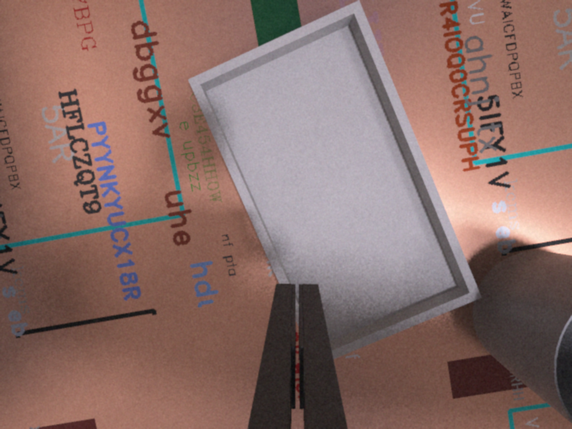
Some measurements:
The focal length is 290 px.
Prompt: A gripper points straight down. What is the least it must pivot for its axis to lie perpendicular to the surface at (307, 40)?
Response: 88°

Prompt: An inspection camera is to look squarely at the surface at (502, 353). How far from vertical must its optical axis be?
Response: 88°

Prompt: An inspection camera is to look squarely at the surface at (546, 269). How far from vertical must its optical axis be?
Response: 88°

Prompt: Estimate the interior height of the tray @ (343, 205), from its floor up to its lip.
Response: 1.3 centimeters

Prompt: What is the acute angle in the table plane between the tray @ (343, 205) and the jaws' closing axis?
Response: 67°

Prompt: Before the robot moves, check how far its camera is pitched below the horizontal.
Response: 86°

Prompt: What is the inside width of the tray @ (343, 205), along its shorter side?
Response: 11.2 centimeters

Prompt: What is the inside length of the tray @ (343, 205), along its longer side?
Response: 20.5 centimeters

